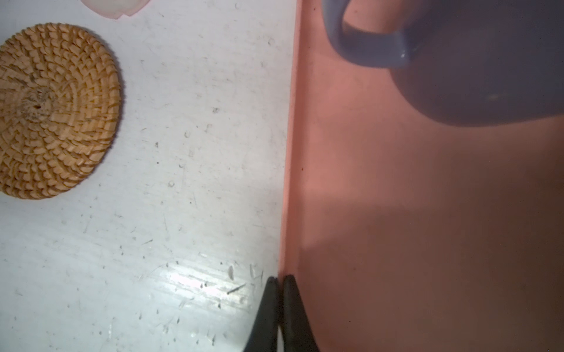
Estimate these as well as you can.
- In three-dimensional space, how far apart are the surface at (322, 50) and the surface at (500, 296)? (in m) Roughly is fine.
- 0.14 metres
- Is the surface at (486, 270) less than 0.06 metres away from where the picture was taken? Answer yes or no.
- no
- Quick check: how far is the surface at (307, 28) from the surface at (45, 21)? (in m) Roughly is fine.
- 0.18 metres
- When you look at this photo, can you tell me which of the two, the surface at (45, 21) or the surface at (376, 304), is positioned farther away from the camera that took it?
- the surface at (45, 21)
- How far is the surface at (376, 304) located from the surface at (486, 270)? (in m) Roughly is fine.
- 0.05 metres
